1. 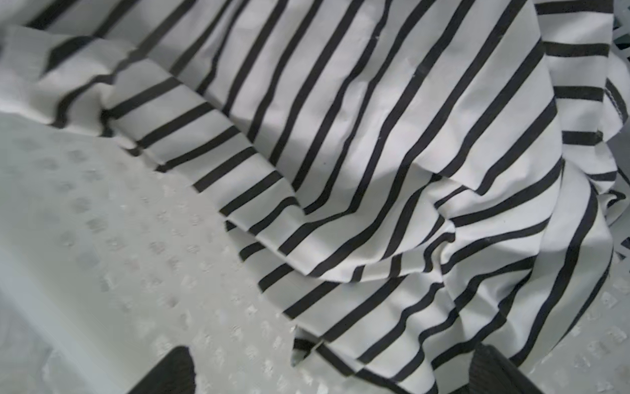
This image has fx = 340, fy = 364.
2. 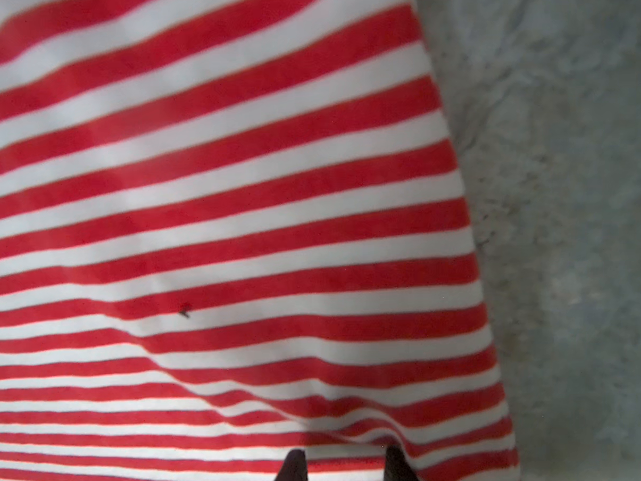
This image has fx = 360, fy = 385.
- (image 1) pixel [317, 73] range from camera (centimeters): 17.0
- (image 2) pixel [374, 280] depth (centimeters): 7.4
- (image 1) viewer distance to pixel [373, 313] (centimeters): 16.6
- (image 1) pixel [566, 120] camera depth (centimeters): 14.2
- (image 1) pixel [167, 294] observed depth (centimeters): 15.2
